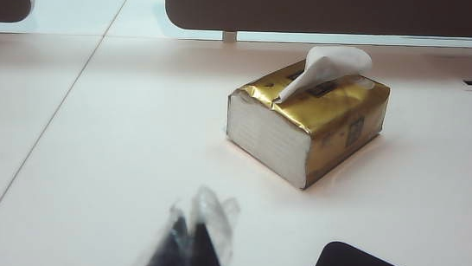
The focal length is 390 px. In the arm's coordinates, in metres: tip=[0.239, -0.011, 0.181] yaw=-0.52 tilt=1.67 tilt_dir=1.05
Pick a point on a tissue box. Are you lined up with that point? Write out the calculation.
Tissue box: pixel (309, 124)
Spot straight below the gripper: below the picture
Offset right in the picture ≈ 0.078 m
Offset up in the picture ≈ 0.213 m
Picture right, in the arm's axes = (cos(yaw), sin(yaw)) = (cos(-0.52), sin(-0.52)) = (0.868, -0.497)
Picture up, in the arm's axes = (-sin(yaw), cos(yaw)) = (0.497, 0.868)
Move = offset right × picture right + offset up × picture up = 0.078 × (0.868, -0.497) + 0.213 × (0.497, 0.868) = (0.174, 0.146) m
Target = tip + move = (0.239, -0.011) + (0.174, 0.146) = (0.413, 0.135) m
Distance to move = √(0.174² + 0.146²) = 0.227 m
Lined up (within 0.02 m)? 0.227 ≥ 0.02, so no
